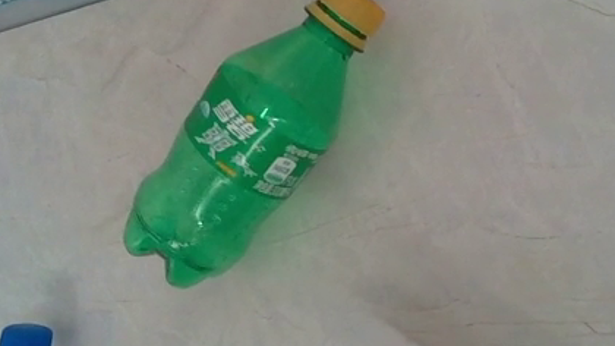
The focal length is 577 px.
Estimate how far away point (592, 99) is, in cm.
23.2
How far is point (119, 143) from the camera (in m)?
0.365
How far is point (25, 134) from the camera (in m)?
0.413
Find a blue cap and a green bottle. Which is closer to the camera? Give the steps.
Blue cap: pixel (24, 340), depth ≈ 35.4 cm
Green bottle: pixel (253, 160), depth ≈ 23.4 cm
Compare the depths: 23.4 < 35.4
Answer: green bottle
